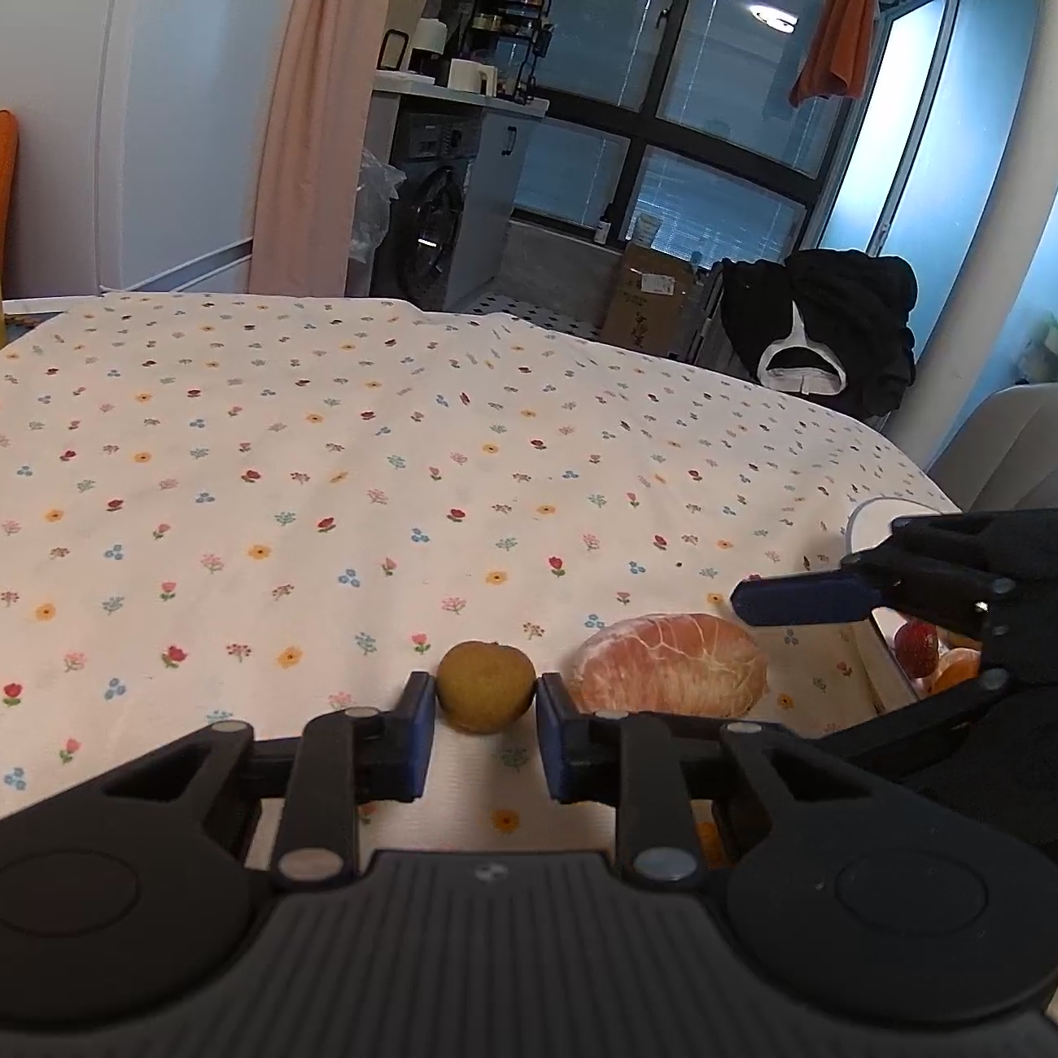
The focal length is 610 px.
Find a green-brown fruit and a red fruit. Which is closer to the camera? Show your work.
Green-brown fruit: at (483, 681), depth: about 15.1 cm
Red fruit: at (917, 637), depth: about 20.8 cm
Compare the depths: 15.1 < 20.8
Closer to the camera: green-brown fruit
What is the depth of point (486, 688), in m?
0.151
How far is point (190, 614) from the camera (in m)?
0.171
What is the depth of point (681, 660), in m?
0.183
